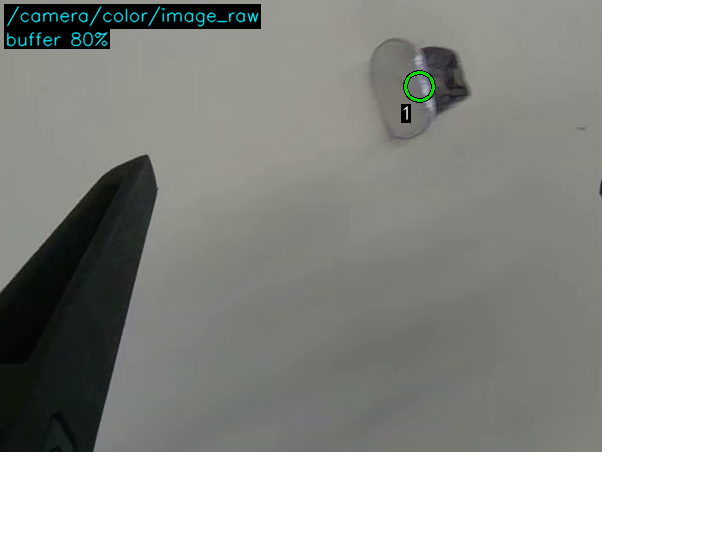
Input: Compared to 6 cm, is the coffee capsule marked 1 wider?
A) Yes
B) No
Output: B)
